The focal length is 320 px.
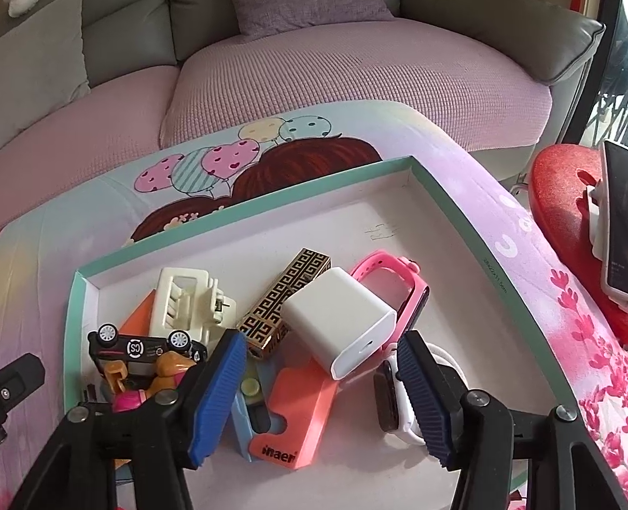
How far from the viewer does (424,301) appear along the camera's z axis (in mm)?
181

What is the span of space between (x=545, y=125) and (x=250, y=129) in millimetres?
680

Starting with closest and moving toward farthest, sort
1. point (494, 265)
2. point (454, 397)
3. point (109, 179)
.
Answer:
point (454, 397)
point (494, 265)
point (109, 179)

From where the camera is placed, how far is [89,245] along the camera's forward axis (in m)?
0.263

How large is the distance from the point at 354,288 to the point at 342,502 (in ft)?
0.392

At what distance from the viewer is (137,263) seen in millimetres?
226

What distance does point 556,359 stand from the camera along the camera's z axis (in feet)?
0.438

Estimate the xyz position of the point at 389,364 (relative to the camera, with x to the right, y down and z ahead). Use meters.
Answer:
(0.037, 0.053, 0.146)

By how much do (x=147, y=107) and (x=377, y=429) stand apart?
626 millimetres

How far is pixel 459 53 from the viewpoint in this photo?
0.501 metres

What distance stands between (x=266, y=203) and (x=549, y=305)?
0.220m

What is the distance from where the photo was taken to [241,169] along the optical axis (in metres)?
0.299

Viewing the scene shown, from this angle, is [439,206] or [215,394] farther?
[439,206]

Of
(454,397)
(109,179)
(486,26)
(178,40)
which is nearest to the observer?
(454,397)

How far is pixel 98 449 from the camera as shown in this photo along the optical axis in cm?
5.4

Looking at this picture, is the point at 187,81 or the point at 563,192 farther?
the point at 187,81

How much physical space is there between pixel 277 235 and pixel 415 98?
362 mm

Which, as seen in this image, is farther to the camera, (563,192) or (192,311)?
(563,192)

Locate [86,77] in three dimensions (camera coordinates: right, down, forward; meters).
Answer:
(-0.615, -0.476, 0.597)

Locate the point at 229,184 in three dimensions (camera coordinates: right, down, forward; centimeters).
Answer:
(-7.9, -6.6, 28.9)

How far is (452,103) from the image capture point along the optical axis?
46.2cm

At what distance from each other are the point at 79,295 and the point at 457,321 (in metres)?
0.280

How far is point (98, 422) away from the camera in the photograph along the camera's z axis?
6.2 centimetres
